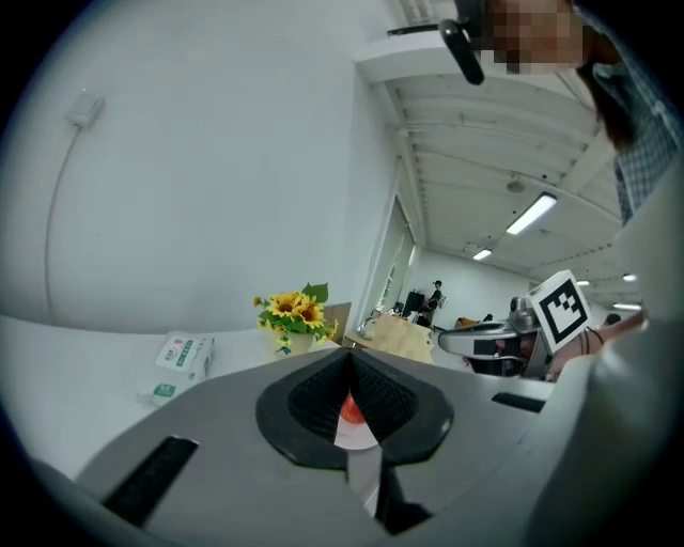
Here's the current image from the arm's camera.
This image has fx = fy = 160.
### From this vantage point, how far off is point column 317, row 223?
The distance from the camera to point column 317, row 223 is 87.5 cm.

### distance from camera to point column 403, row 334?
Relative to the camera, point column 403, row 334 sits at a depth of 175.1 cm.

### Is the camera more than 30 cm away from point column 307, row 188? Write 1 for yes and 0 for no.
1

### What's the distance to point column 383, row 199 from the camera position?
Point column 383, row 199 sits 164.2 cm from the camera.

